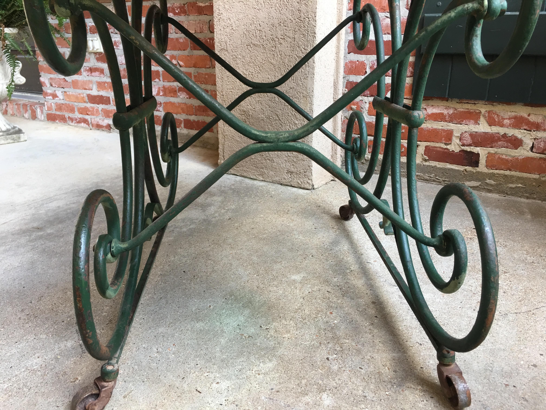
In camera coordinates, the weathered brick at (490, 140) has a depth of 5.6ft.
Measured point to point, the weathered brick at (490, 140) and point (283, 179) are 2.1ft apart.
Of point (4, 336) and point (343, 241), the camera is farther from point (343, 241).
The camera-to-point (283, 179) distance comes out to 6.0ft.
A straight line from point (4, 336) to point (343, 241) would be 2.6ft long.
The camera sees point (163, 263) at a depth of 4.5ft.
